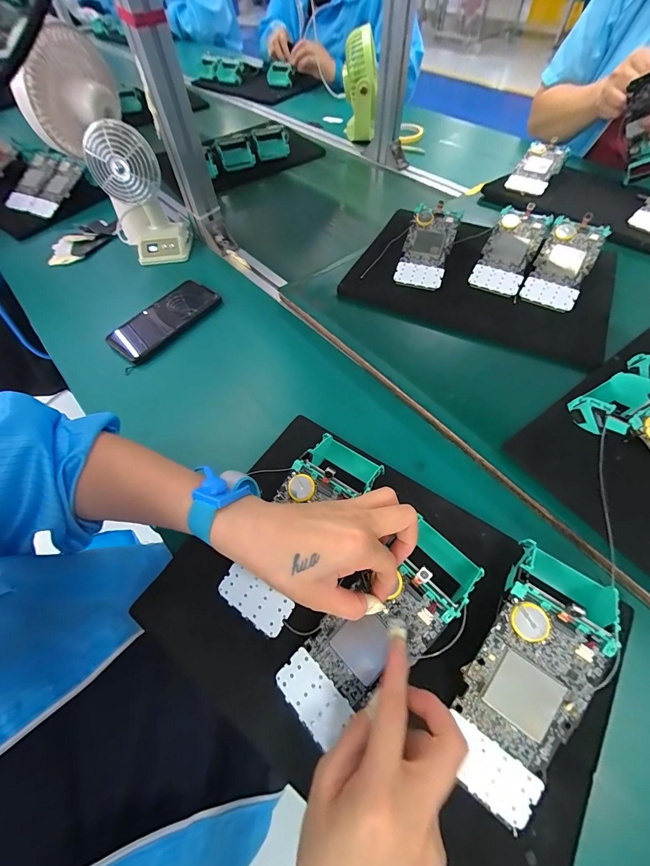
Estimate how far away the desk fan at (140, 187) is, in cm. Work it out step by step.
Edges: (101, 120), (173, 263)
Real size ≈ 24.0 cm
Apparent size = √((173 − 101)² + (263 − 120)²) = 160 px
Focal length ≈ 330 px
Depth = focal length × real size ÷ apparent size = 330 × 24.0 ÷ 160 = 49.5 cm
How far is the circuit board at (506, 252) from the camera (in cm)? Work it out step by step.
Edges: (530, 211), (489, 292)
Real size ≈ 12.8 cm
Apparent size = √((530 − 489)² + (292 − 211)²) = 91 px
Depth = focal length × real size ÷ apparent size = 330 × 12.8 ÷ 91 = 46.4 cm
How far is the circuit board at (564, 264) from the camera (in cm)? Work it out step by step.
Edges: (590, 215), (543, 307)
Real size ≈ 14.1 cm
Apparent size = √((590 − 543)² + (307 − 215)²) = 103 px
Depth = focal length × real size ÷ apparent size = 330 × 14.1 ÷ 103 = 45.2 cm
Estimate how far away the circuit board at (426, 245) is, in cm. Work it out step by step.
Edges: (441, 201), (414, 287)
Real size ≈ 13.3 cm
Apparent size = √((441 − 414)² + (287 − 201)²) = 90 px
Depth = focal length × real size ÷ apparent size = 330 × 13.3 ÷ 90 = 48.8 cm
